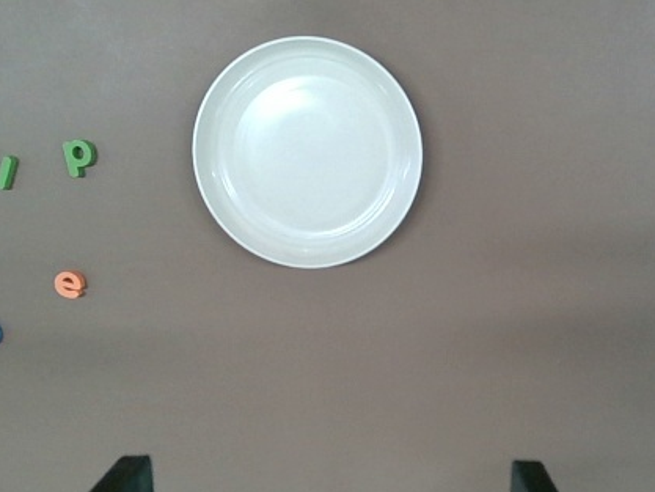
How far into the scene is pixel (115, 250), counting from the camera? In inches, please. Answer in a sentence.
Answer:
The camera is separated from pixel (115, 250) by 23.3 inches.
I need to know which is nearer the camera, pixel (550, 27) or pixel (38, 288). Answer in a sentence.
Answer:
Between pixel (550, 27) and pixel (38, 288), the one more in the foreground is pixel (550, 27).
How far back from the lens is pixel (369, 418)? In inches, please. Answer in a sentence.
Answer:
The estimated depth of pixel (369, 418) from the camera is 23.7 inches.
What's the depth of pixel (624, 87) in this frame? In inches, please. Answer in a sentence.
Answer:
From the lens, pixel (624, 87) is about 20.2 inches away.
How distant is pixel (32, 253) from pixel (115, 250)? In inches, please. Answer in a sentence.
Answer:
The distance from pixel (115, 250) to pixel (32, 253) is 3.2 inches.
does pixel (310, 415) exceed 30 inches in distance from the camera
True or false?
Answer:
false
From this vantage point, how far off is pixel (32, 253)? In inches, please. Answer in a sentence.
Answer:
The estimated depth of pixel (32, 253) from the camera is 23.7 inches.
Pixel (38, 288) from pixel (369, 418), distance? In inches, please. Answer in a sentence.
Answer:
A straight line from pixel (38, 288) to pixel (369, 418) would be 13.6 inches long.
